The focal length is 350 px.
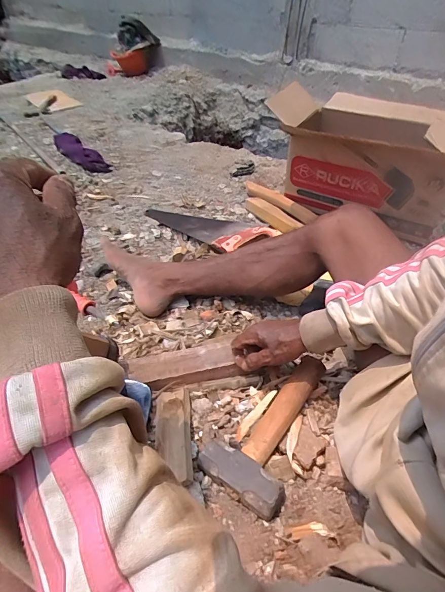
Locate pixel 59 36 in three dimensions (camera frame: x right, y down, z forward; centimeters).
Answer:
(-82.1, -130.9, 175.7)

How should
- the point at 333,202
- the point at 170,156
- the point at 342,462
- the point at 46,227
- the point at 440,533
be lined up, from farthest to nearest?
the point at 170,156 → the point at 333,202 → the point at 342,462 → the point at 440,533 → the point at 46,227

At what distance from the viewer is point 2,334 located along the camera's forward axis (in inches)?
6.55

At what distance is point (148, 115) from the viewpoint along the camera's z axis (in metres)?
1.86

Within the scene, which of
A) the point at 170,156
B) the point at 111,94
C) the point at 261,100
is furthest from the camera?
the point at 261,100

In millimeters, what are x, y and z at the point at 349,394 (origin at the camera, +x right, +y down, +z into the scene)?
(178, 138, 486)

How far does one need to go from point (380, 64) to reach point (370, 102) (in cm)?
159.3

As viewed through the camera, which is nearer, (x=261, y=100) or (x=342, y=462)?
(x=342, y=462)

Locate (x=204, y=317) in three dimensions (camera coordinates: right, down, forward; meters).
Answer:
(-0.035, 0.042, 0.687)

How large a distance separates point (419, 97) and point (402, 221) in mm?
1711

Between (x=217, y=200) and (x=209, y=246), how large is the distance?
32.3cm

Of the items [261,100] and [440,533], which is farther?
[261,100]

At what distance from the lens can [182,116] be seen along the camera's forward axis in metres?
2.22

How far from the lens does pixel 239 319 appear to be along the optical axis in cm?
70.3

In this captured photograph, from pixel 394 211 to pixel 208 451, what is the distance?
0.79 meters

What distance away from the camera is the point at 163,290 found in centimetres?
69.6

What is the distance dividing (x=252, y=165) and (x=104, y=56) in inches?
54.01

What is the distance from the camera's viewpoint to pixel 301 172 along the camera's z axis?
1.00 meters

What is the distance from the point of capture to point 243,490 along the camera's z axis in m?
0.42

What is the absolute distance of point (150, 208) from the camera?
3.473 ft

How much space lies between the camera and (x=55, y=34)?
5.677 feet

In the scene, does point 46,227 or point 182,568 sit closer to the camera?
point 182,568

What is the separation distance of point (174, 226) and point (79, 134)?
723 mm
